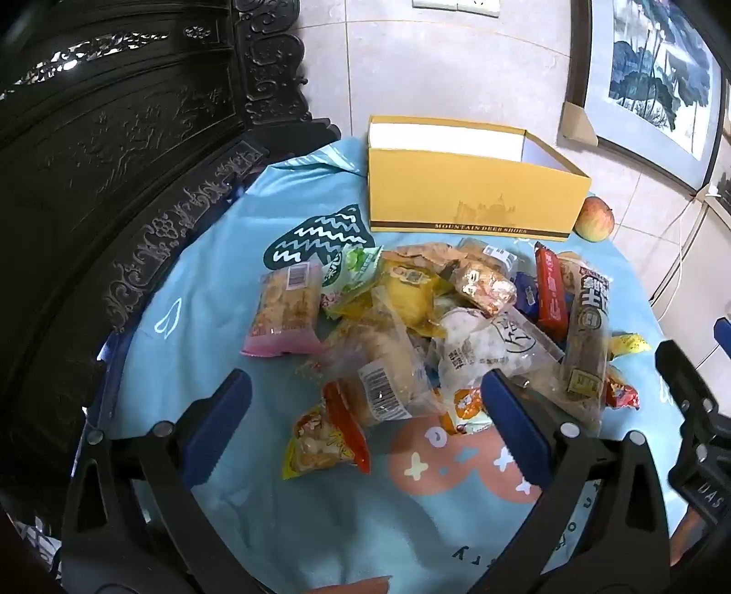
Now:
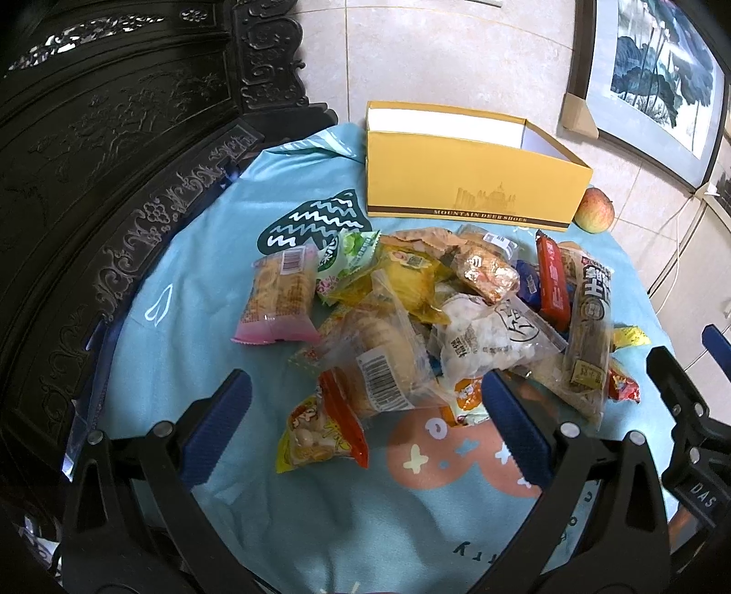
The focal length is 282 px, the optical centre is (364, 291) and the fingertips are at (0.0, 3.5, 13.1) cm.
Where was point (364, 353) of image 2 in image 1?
[366, 366]
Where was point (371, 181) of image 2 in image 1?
[373, 197]
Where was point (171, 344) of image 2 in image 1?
[181, 355]
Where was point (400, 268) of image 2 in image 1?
[400, 284]
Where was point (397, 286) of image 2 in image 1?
[396, 301]
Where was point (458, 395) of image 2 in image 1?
[457, 405]
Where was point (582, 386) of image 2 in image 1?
[578, 394]
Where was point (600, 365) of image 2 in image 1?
[597, 373]
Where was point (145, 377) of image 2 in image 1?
[155, 386]
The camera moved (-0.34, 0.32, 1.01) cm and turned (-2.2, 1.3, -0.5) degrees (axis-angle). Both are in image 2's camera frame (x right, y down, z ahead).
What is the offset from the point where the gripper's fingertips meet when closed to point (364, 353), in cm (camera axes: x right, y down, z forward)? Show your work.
Same point in image 1: (366, 366)
Lens distortion: small
With the camera's turn undone = (366, 366) rotated by (2.2, -1.3, 0.5) degrees = (359, 355)
Parallax in x = 359 - 364 = -5 px, too small to triangulate
Estimated depth ≈ 14.9 cm
Right of the camera = (x - centre x) · depth / focal length = (364 - 364) · 14.9 / 282 = 0.0 cm
Down from the camera = (y - centre y) · depth / focal length = (353 - 291) · 14.9 / 282 = 3.3 cm
Offset = (right, down, depth) - fingertips = (0.0, 3.3, 14.9) - (0.0, 3.5, 13.1) = (0.0, -0.2, 1.8) cm
Between the fingers? no
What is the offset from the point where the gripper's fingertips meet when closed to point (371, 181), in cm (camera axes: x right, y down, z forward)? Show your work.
Same point in image 1: (373, 197)
Lens distortion: small
With the camera's turn undone = (373, 197) rotated by (2.2, -1.3, 0.5) degrees = (368, 185)
Parallax in y = 185 - 181 = 4 px, too small to triangulate
Estimated depth ≈ 33.1 cm
Right of the camera ≈ 0.9 cm
Down from the camera ≈ -13.6 cm
Offset = (right, down, depth) - fingertips = (0.9, -13.6, 33.1) - (0.0, 3.5, 13.1) = (0.9, -17.1, 20.0) cm
Between the fingers? no
